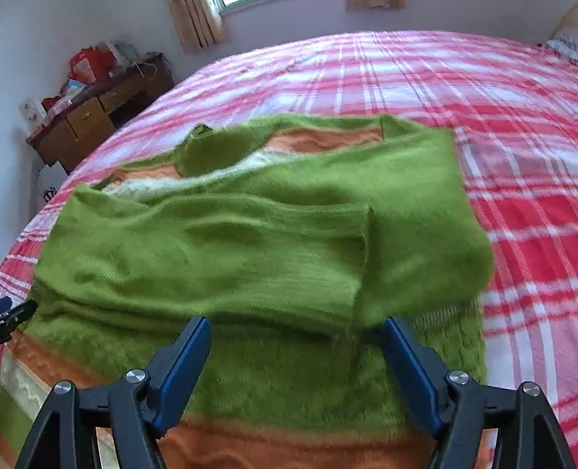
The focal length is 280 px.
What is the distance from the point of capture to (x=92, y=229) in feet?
0.782

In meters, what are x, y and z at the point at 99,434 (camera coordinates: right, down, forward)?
(-0.108, 0.110, 0.097)

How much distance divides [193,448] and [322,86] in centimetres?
44.0

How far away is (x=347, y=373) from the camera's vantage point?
0.340 feet

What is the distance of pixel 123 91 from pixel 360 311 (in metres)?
2.097

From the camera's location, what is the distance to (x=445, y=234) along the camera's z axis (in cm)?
11.6

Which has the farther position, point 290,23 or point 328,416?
point 290,23

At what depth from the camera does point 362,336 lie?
11.1cm

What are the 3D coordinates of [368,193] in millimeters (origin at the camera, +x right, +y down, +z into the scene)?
(45, -23, 152)

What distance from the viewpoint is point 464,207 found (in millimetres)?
122

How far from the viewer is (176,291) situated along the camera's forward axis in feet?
0.478

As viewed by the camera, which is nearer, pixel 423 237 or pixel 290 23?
pixel 423 237

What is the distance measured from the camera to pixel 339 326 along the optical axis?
10.8 centimetres

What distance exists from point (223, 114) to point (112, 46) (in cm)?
221.2

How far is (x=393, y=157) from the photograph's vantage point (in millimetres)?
179

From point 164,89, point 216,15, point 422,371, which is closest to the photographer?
point 422,371

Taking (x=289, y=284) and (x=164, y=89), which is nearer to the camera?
(x=289, y=284)

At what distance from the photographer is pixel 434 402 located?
6.0 centimetres

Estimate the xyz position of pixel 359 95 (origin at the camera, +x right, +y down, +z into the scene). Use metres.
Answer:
(0.089, -0.180, 0.317)

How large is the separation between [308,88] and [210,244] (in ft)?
1.067

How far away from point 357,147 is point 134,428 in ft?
0.686

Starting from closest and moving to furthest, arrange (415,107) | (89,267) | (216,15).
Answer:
(89,267) → (415,107) → (216,15)

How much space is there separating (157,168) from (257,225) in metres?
0.224
